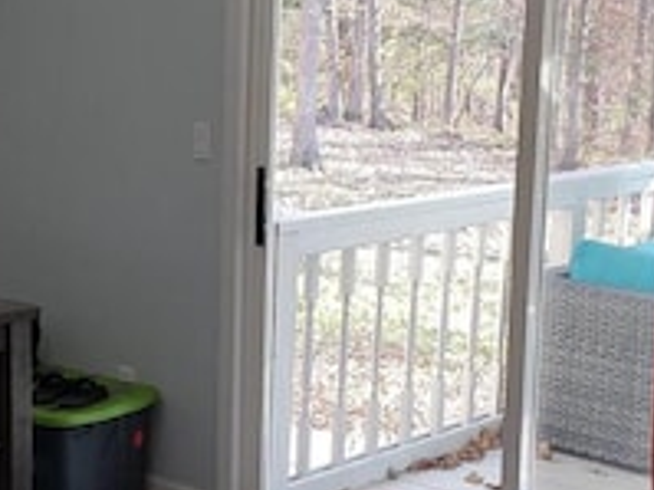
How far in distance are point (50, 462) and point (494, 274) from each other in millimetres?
1428

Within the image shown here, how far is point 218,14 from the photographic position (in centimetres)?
444

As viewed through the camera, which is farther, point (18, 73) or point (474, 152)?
point (18, 73)

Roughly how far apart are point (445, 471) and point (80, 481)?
1.09 meters

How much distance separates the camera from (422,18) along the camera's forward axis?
4.19 metres

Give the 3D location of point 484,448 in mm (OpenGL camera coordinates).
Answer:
(440, -578, -4402)

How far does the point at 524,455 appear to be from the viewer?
4.06 m

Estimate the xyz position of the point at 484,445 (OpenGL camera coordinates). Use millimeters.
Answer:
(440, -568, -4398)

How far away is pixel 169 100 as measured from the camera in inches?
181

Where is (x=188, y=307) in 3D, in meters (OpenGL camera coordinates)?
(-0.43, -0.19, -4.64)

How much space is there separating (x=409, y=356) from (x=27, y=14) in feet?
5.49

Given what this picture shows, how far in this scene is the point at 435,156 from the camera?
4.27m

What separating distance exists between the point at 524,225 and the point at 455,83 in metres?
0.44

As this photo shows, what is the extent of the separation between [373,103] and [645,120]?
85 cm

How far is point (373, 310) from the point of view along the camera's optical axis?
15.1 feet

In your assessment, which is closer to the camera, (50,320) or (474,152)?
(474,152)

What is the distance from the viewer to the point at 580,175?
13.0 feet

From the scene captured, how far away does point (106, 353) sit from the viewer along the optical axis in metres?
4.89

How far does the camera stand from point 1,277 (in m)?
5.14

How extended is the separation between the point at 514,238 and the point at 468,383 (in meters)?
0.56
